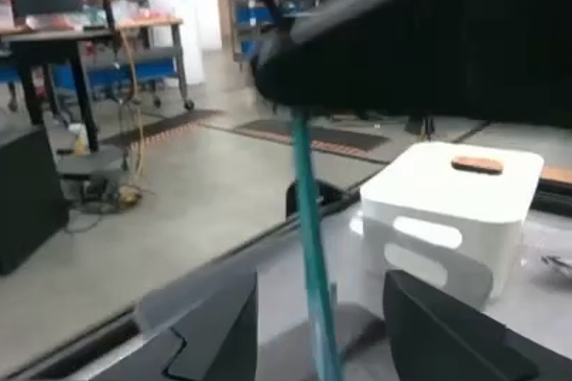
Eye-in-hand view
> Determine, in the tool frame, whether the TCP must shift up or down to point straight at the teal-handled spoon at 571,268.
down
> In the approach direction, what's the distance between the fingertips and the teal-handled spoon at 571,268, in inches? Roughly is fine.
approx. 11 in
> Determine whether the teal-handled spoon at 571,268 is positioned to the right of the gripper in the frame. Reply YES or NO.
YES
